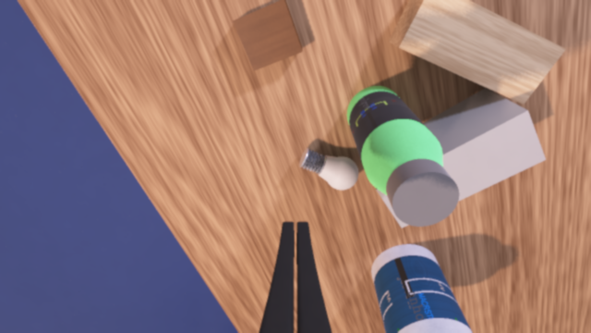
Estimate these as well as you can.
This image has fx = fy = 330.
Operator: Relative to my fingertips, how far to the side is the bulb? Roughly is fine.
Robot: Roughly 3 centimetres right.
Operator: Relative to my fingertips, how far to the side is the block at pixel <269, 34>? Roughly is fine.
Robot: Roughly 2 centimetres left.
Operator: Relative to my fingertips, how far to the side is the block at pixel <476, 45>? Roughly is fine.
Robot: Roughly 11 centimetres right.
